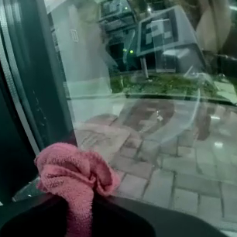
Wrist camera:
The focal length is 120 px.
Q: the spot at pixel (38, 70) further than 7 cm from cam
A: yes
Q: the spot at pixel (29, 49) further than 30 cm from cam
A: no
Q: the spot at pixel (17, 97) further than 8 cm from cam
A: yes
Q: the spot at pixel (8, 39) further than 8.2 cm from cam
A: yes
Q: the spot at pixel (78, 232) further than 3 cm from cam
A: yes
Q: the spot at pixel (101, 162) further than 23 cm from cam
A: no
